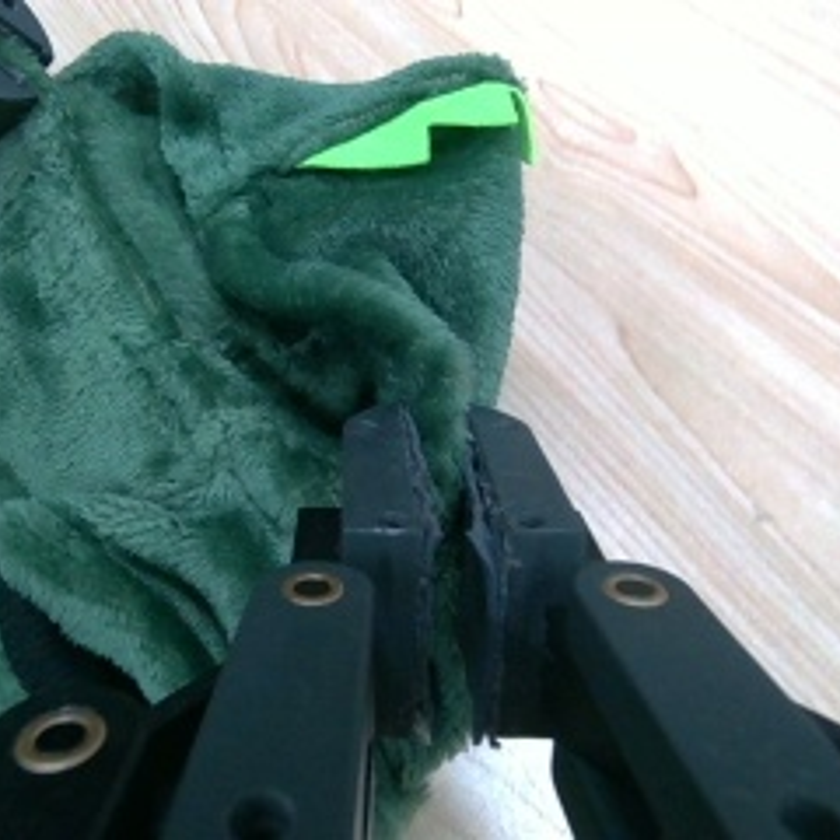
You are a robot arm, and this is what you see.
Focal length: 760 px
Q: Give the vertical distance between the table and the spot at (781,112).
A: Around 0.0cm.
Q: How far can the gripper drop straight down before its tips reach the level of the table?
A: Around 6.7cm.
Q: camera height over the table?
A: Around 17.2cm.
